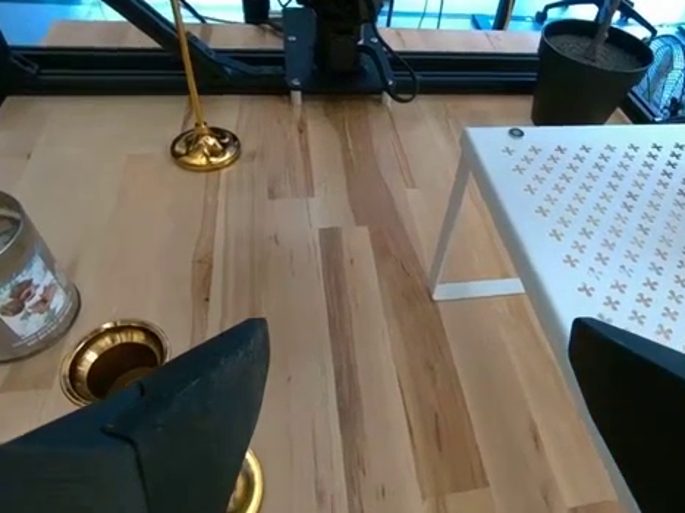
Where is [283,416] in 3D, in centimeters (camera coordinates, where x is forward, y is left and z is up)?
(31.5, 3.7, -10.5)

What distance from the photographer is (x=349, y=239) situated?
1.374 feet

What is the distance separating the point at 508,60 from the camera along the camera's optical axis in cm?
62.1

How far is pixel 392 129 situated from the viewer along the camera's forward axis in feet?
1.74

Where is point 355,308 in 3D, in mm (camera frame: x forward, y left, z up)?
(372, -11, -40)

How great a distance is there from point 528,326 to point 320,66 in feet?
1.27

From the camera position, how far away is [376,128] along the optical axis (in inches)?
20.89

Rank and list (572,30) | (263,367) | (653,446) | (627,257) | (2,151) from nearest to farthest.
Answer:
(653,446), (263,367), (627,257), (2,151), (572,30)

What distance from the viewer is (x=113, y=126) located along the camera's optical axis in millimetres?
513

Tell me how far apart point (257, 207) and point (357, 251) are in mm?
103

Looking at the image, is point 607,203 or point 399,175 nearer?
point 607,203

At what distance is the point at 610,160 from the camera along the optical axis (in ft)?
0.83

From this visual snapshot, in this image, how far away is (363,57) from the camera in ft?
1.90

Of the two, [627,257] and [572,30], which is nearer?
[627,257]

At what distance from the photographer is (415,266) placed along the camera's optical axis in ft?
1.32

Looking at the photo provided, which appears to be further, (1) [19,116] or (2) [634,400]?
(1) [19,116]

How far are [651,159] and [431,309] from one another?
0.609 ft

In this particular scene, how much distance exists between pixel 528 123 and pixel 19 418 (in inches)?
21.75

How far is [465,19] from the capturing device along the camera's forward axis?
2.60 metres

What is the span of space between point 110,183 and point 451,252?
0.32 m

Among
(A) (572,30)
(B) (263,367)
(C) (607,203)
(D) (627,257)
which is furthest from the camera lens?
(A) (572,30)

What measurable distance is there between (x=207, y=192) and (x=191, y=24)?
0.35 meters

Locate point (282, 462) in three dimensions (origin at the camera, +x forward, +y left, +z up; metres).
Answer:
(0.296, 0.036, -0.127)
